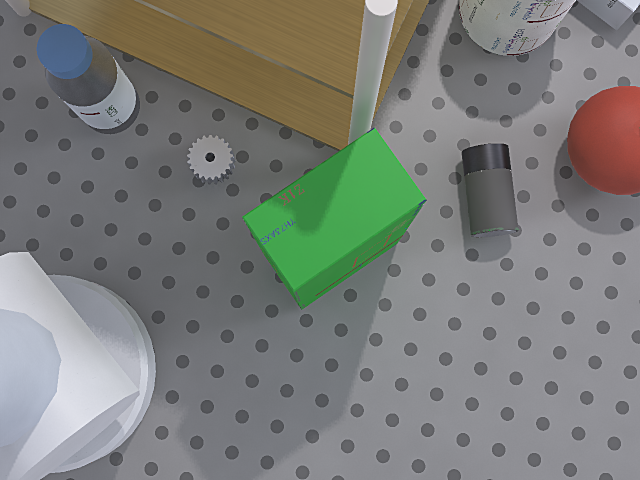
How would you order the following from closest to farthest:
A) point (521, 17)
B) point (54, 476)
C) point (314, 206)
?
point (314, 206) < point (521, 17) < point (54, 476)

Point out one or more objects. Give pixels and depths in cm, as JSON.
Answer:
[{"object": "gear", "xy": [208, 152], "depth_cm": 61.9}, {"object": "battery", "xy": [489, 190], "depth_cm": 60.0}]

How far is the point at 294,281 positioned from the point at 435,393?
0.214 metres

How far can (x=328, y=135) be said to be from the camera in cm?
63.2

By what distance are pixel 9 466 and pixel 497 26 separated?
0.412m

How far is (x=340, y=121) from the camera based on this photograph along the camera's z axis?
634 mm

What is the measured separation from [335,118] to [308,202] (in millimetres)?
198

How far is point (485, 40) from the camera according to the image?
0.628m

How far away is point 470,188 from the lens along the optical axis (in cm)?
60.9

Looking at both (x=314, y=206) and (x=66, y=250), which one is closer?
(x=314, y=206)

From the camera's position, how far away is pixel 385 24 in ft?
1.187

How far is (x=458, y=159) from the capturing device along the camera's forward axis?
637mm

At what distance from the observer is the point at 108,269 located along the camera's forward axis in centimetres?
62.7

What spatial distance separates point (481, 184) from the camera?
603mm

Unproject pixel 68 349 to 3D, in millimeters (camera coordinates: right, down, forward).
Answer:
(-142, 62, 495)

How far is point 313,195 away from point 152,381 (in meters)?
0.226

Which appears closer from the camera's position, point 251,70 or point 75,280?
point 75,280

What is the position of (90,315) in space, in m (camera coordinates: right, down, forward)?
(-0.154, 0.051, 0.588)
